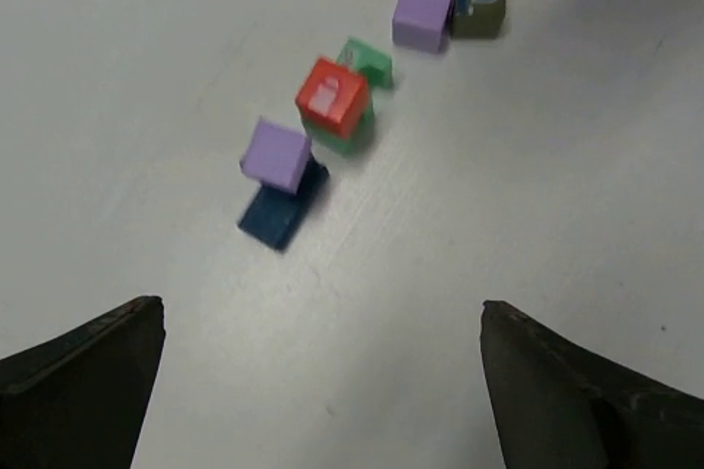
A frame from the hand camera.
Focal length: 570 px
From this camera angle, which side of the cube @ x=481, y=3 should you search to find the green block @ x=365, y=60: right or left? left
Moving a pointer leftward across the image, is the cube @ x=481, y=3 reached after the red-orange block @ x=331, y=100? no
